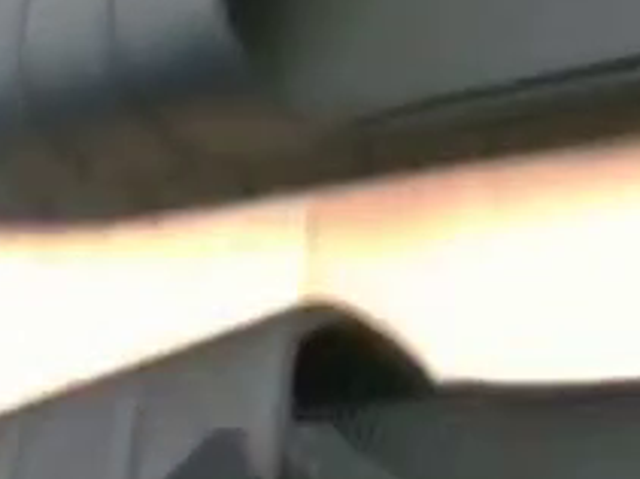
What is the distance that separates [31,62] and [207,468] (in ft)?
0.406

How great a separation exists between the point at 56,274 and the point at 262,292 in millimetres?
51

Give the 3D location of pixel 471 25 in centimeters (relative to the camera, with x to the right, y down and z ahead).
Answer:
(2.8, -4.1, 19.7)

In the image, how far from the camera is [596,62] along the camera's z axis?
185 mm

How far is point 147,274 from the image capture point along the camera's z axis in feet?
0.683

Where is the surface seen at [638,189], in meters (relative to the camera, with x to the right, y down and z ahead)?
(0.058, -0.009, 0.194)

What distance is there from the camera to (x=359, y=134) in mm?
194

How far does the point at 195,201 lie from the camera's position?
0.688 feet

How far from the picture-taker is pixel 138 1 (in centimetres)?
18.1

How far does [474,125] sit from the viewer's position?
19.3 cm

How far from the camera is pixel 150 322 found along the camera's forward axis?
0.201m

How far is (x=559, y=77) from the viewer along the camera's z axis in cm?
18.8

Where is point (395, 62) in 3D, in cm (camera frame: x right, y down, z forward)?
(1.4, -3.4, 19.7)

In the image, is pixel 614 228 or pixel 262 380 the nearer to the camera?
pixel 262 380

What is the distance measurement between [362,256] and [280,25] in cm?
5.1

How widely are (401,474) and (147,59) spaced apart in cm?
8.8

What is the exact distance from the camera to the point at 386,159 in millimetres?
199

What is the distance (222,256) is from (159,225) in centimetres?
1.9

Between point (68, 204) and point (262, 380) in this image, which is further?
point (68, 204)

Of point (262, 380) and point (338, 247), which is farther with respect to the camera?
point (338, 247)

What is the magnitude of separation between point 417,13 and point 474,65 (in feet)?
0.061
